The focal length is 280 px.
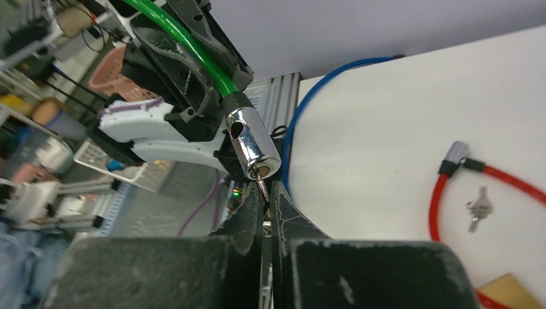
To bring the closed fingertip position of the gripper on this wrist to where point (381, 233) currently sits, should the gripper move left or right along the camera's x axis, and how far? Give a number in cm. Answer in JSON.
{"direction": "right", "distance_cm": 17.2}

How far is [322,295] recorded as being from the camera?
3.1 centimetres

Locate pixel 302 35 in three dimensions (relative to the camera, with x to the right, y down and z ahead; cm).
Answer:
(7.0, -27.6, 63.7)

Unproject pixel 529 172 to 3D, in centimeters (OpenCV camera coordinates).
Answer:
(36.6, 2.4, 39.2)

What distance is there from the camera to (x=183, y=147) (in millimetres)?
489

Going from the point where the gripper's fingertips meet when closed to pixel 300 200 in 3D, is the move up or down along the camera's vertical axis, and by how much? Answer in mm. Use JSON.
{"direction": "down", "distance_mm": 68}

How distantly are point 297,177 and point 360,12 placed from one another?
1.199ft

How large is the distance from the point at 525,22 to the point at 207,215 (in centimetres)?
74.1

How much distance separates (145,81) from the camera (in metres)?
0.332

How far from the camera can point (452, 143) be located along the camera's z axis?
45.8cm

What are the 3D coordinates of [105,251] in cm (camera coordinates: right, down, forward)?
(-2.0, 1.2, 3.4)

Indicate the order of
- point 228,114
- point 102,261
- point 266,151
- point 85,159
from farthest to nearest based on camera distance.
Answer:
point 85,159
point 228,114
point 266,151
point 102,261

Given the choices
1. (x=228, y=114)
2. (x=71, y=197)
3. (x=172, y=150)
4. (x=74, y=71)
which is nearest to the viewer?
(x=228, y=114)

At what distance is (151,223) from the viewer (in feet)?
2.138

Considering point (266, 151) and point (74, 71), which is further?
point (74, 71)

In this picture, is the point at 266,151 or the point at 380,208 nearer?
the point at 266,151

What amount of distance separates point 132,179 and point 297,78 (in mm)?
468

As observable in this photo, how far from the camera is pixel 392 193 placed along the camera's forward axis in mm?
457

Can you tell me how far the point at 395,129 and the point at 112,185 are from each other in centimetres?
72.7

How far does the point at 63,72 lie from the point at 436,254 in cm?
372.3

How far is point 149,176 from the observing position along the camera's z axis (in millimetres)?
663

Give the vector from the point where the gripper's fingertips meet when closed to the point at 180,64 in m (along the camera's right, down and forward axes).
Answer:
(-0.077, -0.096, 0.091)

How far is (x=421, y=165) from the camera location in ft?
1.513

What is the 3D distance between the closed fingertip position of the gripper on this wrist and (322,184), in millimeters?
385

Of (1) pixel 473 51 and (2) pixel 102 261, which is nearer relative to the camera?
(2) pixel 102 261

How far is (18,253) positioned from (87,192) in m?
0.226

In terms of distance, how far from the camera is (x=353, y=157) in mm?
524
